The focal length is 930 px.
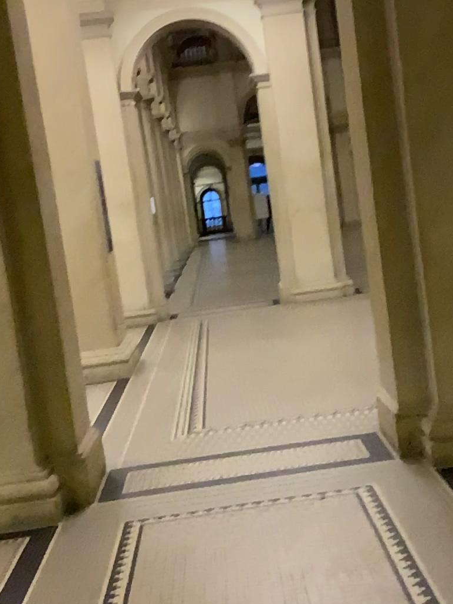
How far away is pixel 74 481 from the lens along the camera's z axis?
5009 mm

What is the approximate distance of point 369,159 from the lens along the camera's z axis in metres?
4.79

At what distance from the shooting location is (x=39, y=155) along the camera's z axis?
16.4 ft

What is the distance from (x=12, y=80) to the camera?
15.9 ft

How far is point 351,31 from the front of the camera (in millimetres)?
4735

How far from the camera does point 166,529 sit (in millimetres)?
4450

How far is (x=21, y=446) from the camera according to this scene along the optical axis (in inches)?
191

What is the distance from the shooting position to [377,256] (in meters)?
4.92

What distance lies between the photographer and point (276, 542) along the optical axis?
4089mm

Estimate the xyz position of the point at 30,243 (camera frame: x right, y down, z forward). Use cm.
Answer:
(-103, -31, 492)
